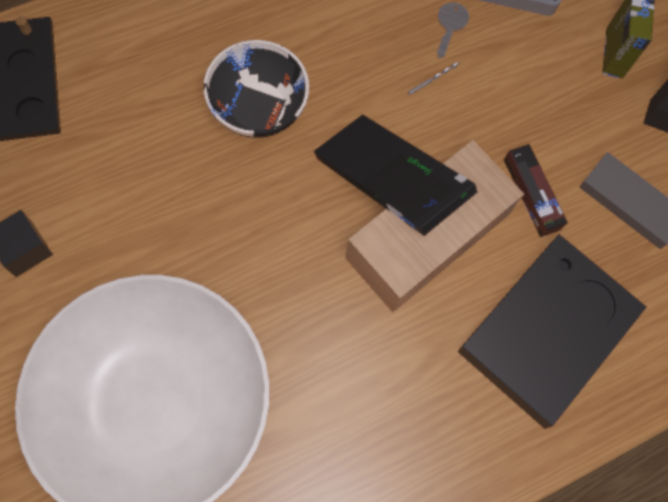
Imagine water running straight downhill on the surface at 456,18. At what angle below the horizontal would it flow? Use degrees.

Approx. 0°.

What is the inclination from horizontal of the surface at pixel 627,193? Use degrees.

Approx. 0°.

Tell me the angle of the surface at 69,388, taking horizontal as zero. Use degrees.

Approx. 38°.

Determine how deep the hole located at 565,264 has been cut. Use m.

Approx. 0.008 meters.

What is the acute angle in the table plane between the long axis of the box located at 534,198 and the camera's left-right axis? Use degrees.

Approx. 69°.

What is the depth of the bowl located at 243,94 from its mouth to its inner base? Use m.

Approx. 0.034 meters.

